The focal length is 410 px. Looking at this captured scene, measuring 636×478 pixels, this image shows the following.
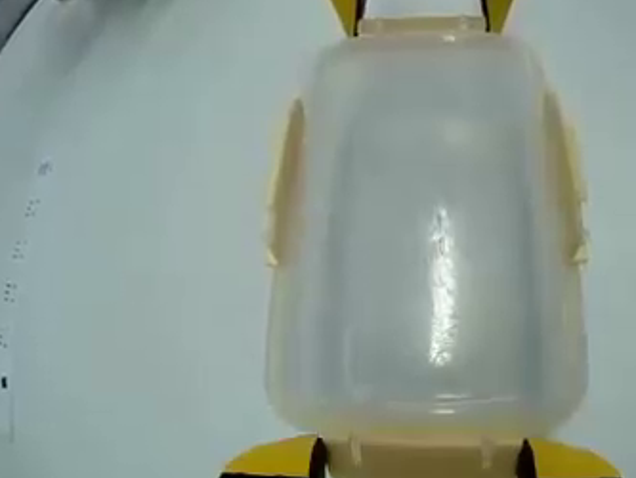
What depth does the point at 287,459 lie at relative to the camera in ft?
0.31

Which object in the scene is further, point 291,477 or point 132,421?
point 132,421

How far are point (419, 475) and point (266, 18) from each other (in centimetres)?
36.0

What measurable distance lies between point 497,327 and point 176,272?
7.65 inches

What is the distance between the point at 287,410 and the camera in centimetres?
18.9

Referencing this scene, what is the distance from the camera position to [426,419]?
0.16 meters

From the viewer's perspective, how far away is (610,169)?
19.2 cm

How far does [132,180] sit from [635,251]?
0.35 metres

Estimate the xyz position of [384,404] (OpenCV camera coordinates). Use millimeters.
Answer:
(26, 72, 164)

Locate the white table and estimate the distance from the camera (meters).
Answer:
[109,259], 0.277 meters

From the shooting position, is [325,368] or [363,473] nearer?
[363,473]

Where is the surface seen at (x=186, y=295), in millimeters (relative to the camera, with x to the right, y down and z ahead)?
(-84, 34, 244)

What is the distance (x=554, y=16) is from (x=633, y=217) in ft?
0.60

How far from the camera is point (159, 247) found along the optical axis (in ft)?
0.87

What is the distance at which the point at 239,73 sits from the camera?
0.31m

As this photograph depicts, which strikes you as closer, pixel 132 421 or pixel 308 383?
pixel 308 383

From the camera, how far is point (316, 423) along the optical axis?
0.568 ft

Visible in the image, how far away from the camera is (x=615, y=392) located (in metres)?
0.15
